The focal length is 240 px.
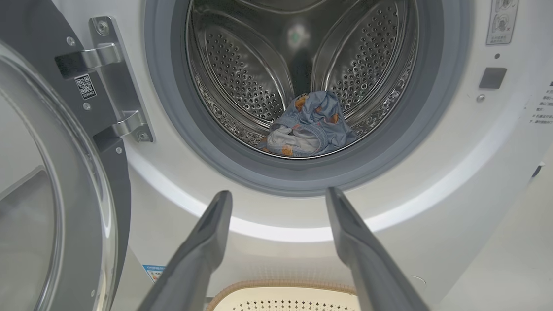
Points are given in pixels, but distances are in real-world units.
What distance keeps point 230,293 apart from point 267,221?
17.1 cm

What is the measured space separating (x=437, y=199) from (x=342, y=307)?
0.219m

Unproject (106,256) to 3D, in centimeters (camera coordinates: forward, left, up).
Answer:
(19.7, 14.6, -8.7)

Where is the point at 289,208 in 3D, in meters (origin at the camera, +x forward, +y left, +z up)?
(0.339, -0.018, -0.076)

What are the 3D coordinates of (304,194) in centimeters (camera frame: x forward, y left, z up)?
(32.7, -3.8, -5.4)

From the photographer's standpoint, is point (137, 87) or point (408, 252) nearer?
point (137, 87)

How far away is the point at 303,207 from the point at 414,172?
0.482 ft

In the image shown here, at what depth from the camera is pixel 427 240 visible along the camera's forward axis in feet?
1.130

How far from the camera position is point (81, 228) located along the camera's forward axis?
0.599ft

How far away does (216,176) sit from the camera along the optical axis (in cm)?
31.8

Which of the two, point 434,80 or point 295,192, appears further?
point 295,192

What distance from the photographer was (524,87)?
8.67 inches

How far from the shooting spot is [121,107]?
260 mm

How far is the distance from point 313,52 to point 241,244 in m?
0.401

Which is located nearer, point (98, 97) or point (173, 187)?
point (98, 97)

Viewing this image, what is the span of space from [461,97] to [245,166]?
9.56 inches

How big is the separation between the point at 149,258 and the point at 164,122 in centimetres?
29.3

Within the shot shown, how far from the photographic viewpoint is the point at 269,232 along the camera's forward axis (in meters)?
0.357

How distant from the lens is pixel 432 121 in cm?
25.2

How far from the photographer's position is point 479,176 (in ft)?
0.877

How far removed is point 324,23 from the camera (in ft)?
1.573
